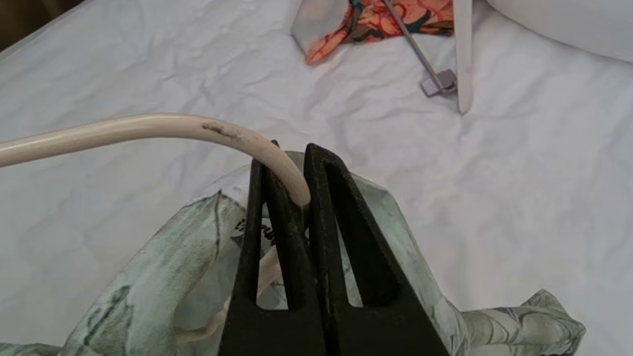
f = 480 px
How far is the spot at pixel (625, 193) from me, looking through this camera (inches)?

I'd say 25.6 inches.

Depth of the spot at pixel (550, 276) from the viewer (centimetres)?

Roughly 58.7 centimetres from the viewpoint.

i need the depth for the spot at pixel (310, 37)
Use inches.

30.8 inches or so.

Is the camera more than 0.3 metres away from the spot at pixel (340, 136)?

Yes

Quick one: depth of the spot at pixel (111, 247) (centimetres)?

Maybe 57.7 centimetres.

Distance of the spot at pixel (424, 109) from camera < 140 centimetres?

Yes

